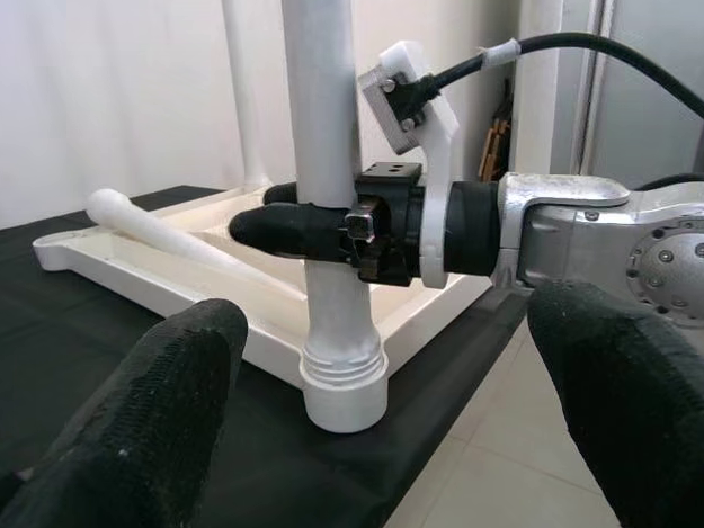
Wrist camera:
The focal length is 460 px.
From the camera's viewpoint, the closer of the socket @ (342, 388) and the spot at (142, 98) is the socket @ (342, 388).
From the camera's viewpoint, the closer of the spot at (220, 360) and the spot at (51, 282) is the spot at (220, 360).
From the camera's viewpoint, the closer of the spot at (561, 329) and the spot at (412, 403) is the spot at (561, 329).
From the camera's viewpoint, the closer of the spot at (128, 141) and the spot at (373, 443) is the spot at (373, 443).
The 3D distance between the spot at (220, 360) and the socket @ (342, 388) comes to 184 mm.
